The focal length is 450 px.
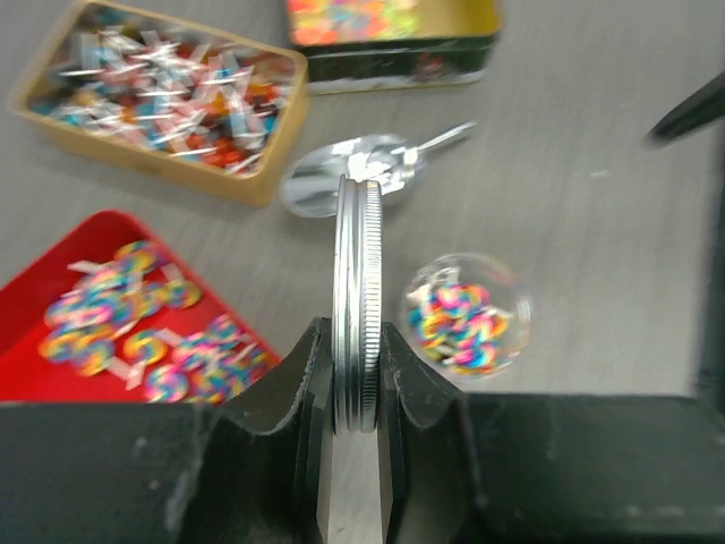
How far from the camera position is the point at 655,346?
33.6 cm

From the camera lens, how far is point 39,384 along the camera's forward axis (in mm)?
311

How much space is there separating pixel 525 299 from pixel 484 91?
193 mm

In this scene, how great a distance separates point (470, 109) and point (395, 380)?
354 mm

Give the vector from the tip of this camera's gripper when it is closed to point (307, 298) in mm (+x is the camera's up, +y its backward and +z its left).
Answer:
(0, -188, 39)

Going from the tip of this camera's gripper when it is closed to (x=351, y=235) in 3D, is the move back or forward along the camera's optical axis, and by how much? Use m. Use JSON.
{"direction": "back", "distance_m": 0.033}

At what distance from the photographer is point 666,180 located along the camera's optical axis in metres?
0.38

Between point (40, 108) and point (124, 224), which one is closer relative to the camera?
point (124, 224)

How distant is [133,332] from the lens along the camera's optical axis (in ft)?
1.05

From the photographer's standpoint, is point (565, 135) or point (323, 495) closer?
point (323, 495)

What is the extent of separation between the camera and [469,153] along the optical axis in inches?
14.90

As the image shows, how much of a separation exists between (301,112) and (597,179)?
25.6 cm

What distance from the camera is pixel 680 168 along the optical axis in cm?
38.1

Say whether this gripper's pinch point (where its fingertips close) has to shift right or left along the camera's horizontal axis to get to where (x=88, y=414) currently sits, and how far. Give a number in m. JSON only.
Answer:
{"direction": "left", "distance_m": 0.018}

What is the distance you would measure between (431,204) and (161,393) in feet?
0.81

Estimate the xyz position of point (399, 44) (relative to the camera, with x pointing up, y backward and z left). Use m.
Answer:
(0.180, -0.347, -0.028)

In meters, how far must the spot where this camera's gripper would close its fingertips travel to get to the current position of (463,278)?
0.19

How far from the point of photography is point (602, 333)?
1.106 ft

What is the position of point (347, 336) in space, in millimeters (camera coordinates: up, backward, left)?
(-15, -111, 4)

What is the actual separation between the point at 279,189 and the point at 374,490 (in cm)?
23.7

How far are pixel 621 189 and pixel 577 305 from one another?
11.3cm

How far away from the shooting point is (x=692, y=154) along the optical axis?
386 mm

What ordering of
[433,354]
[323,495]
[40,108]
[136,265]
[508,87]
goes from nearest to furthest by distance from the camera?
1. [323,495]
2. [433,354]
3. [136,265]
4. [40,108]
5. [508,87]

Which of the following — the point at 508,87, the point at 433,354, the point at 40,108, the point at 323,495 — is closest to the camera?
the point at 323,495

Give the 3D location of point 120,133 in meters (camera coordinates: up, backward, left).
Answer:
(0.111, -0.347, 0.191)

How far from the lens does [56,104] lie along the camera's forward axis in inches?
13.94

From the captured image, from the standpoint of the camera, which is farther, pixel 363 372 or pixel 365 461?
pixel 365 461
